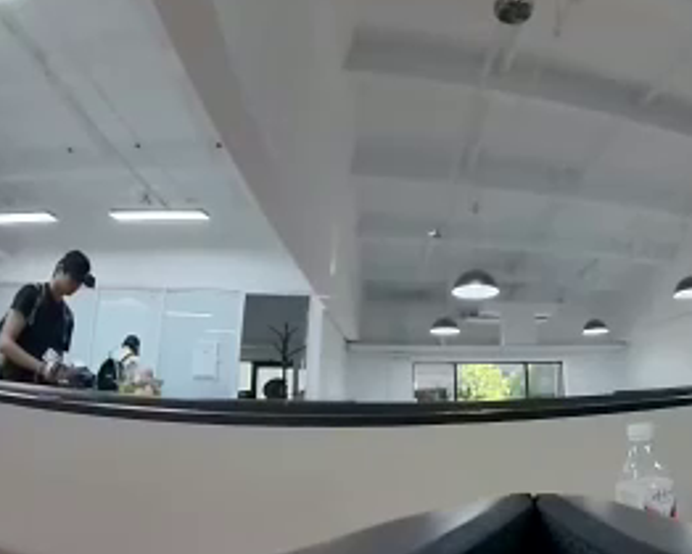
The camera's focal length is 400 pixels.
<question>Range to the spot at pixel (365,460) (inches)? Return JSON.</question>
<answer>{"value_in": 20.9}</answer>
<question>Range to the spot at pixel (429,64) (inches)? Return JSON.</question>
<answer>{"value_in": 120.5}</answer>
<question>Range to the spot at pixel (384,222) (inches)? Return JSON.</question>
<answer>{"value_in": 200.5}</answer>
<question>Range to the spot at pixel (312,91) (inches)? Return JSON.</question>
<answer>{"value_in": 104.1}</answer>
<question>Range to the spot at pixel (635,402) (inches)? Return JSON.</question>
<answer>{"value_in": 19.7}</answer>
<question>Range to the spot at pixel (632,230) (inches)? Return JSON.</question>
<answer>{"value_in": 173.3}</answer>
